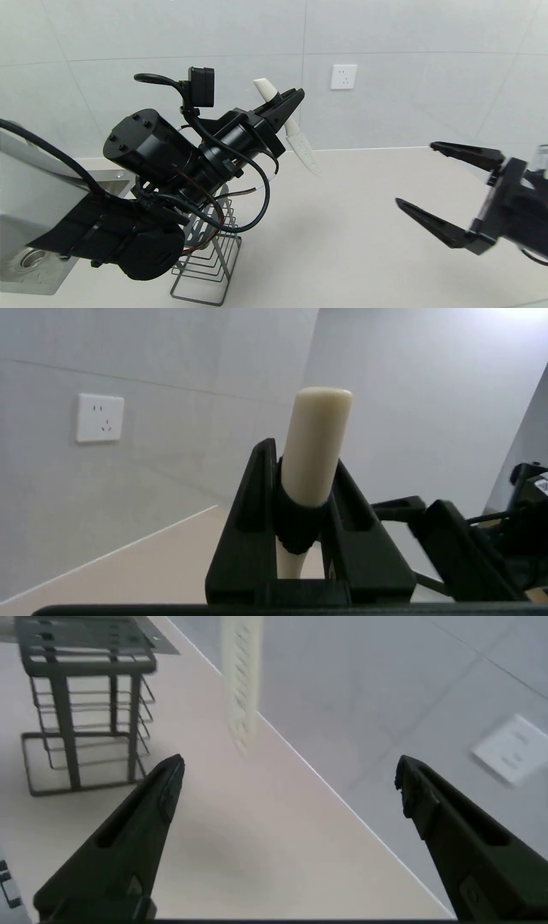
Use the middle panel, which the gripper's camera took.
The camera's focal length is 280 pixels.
Operator: I'm curious how wide the socket near (100,418) is. Use a full sentence.
Robot: The socket near (100,418) has a width of 8.7cm.
